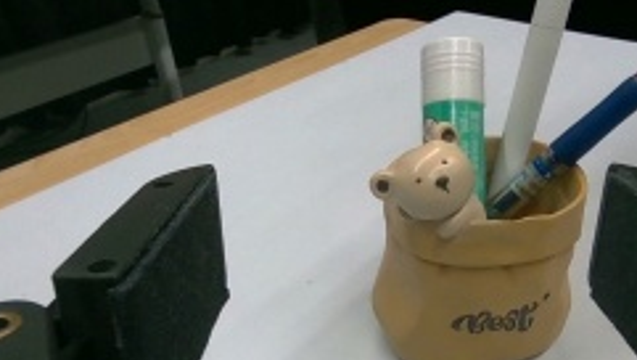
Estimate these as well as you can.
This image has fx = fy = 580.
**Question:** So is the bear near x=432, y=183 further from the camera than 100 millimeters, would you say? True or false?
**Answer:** True.

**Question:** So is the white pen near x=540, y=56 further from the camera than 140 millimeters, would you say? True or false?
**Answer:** True.

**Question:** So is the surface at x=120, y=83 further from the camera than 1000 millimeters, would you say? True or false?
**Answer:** True.

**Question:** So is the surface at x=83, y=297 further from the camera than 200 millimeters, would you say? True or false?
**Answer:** False.

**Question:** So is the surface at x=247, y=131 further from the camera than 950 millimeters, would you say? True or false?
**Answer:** False.

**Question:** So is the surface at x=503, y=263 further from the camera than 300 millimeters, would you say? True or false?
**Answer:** False.

